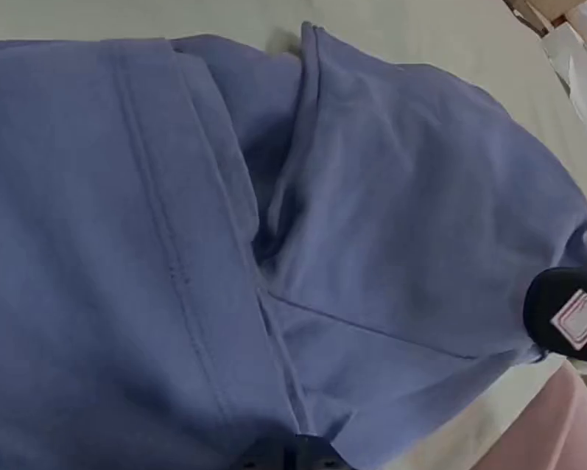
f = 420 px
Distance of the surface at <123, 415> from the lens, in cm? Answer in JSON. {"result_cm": 9.4}
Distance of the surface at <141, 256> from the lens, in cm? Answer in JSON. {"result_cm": 9.8}
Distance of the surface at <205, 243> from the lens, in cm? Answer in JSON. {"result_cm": 10.6}
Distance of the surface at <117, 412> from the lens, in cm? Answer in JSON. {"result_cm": 9.4}
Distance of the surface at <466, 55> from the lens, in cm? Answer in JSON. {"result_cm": 32.7}
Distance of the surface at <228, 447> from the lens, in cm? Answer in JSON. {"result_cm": 10.0}
